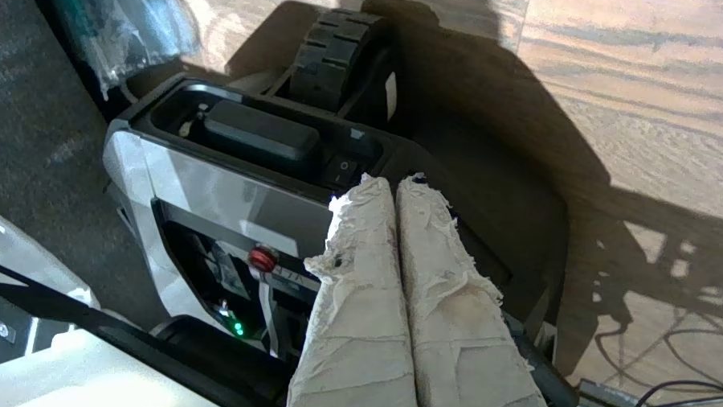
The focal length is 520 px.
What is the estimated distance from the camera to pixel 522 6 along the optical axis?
1.547ft

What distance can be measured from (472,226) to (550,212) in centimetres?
17.6

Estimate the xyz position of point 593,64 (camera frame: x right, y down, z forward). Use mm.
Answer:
(209, -125, 480)

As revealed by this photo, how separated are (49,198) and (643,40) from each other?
2.530 feet

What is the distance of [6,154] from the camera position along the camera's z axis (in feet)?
2.191

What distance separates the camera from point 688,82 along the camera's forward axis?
0.451 meters

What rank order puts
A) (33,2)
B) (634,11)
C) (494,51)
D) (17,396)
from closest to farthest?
1. (17,396)
2. (634,11)
3. (494,51)
4. (33,2)

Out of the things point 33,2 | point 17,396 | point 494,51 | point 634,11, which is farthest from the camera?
point 33,2

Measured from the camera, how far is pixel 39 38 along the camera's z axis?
66.4cm

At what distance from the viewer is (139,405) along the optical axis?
37.4 cm

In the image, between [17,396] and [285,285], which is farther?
[285,285]

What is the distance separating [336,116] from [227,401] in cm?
24.0

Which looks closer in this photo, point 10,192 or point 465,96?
point 465,96

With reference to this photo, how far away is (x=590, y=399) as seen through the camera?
87.7cm

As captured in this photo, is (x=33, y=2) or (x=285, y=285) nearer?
(x=285, y=285)

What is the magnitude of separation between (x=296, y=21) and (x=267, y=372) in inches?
15.44

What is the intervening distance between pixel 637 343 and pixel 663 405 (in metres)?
0.106

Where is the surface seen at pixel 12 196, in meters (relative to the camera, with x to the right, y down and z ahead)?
(-0.477, -0.009, 0.693)

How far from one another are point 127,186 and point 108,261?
453 mm

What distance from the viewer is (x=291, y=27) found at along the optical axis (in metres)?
0.619

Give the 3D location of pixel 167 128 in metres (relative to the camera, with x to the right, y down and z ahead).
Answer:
(-0.167, -0.064, 0.444)

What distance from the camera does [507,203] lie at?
51.3 cm

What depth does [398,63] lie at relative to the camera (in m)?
0.524
